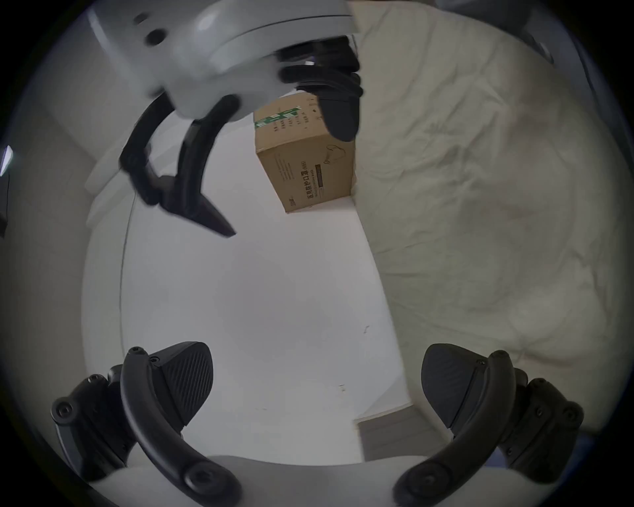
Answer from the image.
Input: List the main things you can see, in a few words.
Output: Cardboard box, wrinkled pale fabric, white surface, robot grippers
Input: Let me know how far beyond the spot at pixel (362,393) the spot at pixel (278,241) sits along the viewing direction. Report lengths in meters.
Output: Roughly 0.351 m.
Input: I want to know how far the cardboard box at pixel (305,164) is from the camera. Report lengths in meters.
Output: Roughly 0.937 m.
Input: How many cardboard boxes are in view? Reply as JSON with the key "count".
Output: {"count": 1}
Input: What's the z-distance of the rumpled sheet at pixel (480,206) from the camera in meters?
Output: Roughly 0.251 m.
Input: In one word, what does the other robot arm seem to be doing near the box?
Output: Reaching
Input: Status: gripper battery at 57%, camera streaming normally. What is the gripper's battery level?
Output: 57%
